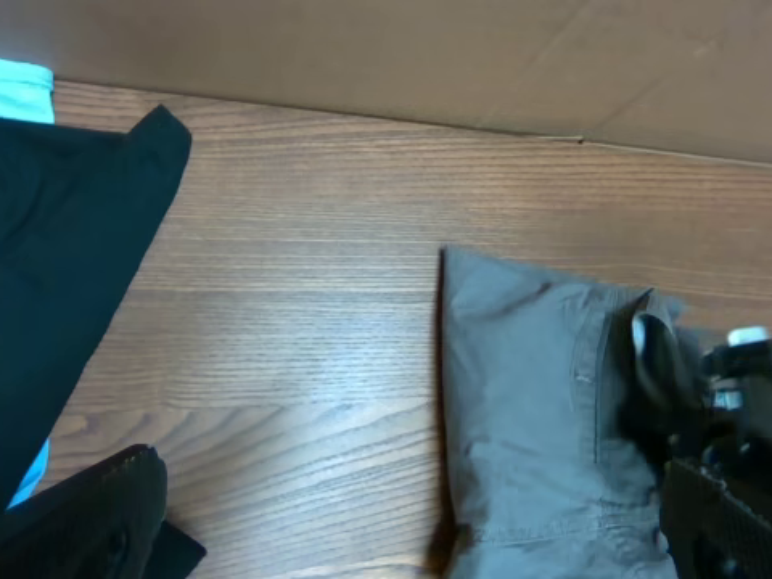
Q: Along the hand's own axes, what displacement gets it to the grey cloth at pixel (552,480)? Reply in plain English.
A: Looks like 4.0 inches to the right, 9.0 inches down and 8.7 inches forward.
